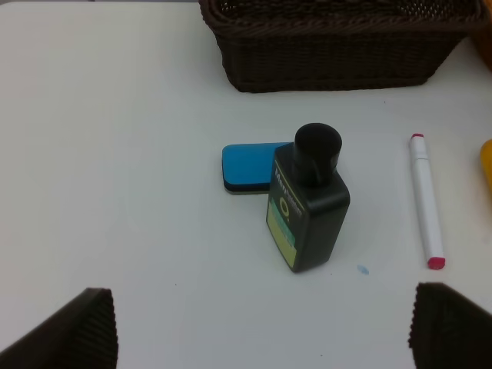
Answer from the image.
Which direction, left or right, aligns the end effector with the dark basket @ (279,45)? Right.
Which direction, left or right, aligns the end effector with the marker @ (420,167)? Right.
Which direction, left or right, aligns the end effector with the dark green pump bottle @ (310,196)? Right.
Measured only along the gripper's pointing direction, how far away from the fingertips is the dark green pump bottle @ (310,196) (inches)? 7.6 inches.
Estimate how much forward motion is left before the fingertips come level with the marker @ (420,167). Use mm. 330 millimeters.
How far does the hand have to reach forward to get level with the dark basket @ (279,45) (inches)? 14.6 inches.
